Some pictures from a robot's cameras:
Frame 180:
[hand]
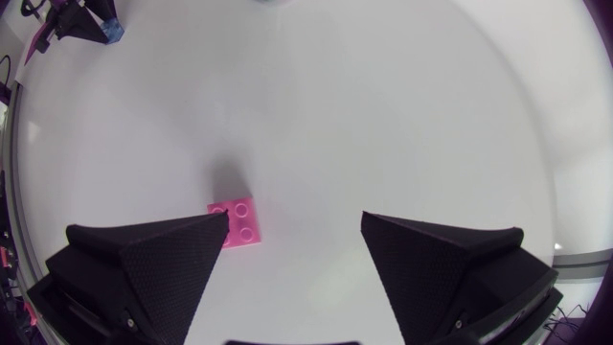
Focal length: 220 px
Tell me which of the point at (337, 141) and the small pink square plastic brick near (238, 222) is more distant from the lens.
The point at (337, 141)
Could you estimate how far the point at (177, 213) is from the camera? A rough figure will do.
149 millimeters
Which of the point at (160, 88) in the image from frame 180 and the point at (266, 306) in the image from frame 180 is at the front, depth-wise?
The point at (266, 306) in the image from frame 180
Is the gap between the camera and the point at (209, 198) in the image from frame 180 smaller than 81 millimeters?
No
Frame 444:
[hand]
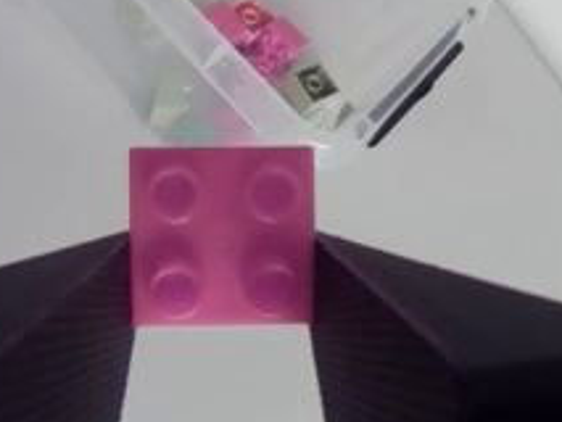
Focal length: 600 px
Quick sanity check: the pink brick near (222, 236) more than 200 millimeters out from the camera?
No
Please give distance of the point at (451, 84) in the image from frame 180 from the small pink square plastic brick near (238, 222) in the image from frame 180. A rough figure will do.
284 millimeters
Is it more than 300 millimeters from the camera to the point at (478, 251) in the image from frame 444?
Yes
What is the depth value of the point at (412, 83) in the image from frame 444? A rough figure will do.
295 millimeters
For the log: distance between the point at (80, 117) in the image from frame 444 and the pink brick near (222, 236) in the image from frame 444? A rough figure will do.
333 millimeters
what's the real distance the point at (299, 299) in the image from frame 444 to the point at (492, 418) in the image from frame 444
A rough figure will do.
59 millimeters
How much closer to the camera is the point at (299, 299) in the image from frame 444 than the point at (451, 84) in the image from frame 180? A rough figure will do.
113 millimeters
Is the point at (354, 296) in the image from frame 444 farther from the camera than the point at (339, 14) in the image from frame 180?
No
